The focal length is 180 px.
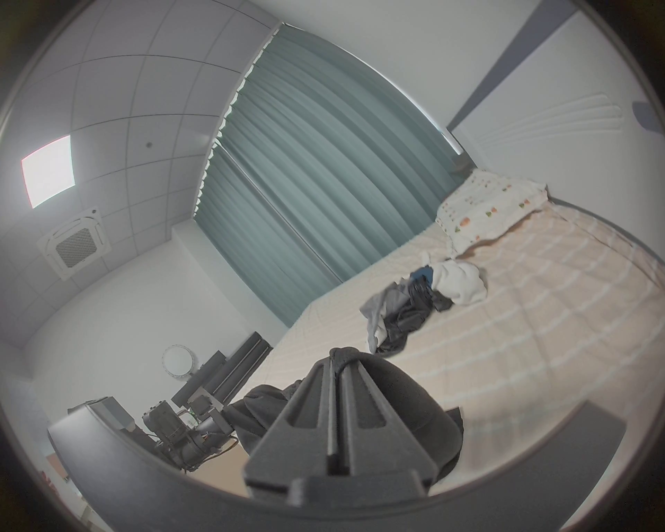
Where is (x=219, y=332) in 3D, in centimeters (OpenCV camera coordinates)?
(-188.8, 111.1, 262.0)

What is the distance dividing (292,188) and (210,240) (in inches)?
83.75

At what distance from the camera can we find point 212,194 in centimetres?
234.8

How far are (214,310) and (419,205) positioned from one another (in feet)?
10.979

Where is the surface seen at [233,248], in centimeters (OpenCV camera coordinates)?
(-160.9, -29.3, 271.0)

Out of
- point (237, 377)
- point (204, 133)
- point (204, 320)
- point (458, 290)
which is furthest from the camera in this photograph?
point (204, 320)

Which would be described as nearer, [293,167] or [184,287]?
[293,167]

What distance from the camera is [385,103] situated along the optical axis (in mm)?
1128

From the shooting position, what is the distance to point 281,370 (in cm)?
98.9

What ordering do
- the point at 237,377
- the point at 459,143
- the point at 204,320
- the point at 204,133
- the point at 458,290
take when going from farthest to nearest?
the point at 204,320, the point at 237,377, the point at 204,133, the point at 459,143, the point at 458,290

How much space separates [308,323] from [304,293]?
1097 millimetres

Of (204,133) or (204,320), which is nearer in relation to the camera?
(204,133)

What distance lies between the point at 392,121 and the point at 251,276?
2831 millimetres

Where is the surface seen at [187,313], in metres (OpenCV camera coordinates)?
(-2.386, 0.783, 2.421)

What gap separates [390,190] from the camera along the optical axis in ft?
4.836

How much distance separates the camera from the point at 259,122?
1.570m

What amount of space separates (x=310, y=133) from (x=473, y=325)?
1873 millimetres

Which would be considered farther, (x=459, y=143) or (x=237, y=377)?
(x=237, y=377)

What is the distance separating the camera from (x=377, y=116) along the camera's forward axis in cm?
121.2

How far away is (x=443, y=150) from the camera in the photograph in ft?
3.762

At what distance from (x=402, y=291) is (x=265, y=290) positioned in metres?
2.682

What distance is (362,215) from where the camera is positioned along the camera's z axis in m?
1.687

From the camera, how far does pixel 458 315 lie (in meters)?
0.429
